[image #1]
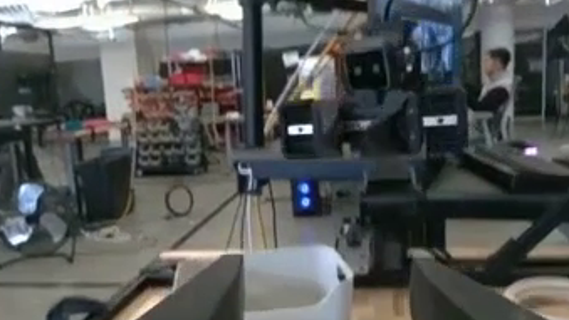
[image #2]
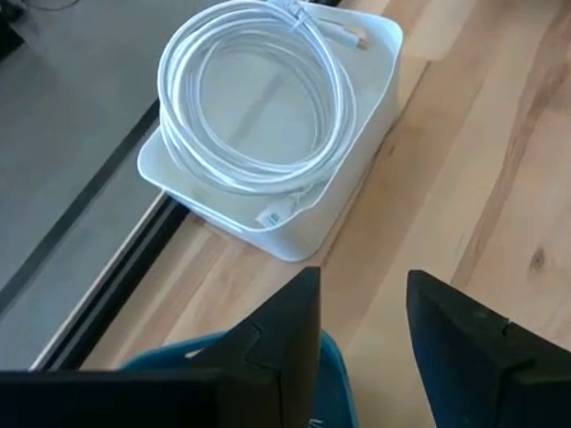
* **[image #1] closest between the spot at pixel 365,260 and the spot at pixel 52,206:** The spot at pixel 365,260
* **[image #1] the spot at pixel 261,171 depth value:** 1231 mm
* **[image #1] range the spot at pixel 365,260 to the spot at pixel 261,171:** 487 mm
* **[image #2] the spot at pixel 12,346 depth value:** 1325 mm
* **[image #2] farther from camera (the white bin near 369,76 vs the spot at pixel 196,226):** The spot at pixel 196,226
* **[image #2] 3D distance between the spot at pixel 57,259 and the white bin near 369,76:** 1384 mm
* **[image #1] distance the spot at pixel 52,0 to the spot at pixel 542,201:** 5386 mm
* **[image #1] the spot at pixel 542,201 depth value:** 985 mm
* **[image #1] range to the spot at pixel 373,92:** 545 mm
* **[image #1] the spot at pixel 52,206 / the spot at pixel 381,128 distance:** 4043 mm
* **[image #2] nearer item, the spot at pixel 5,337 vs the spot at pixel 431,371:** The spot at pixel 431,371
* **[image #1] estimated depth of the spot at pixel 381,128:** 531 mm
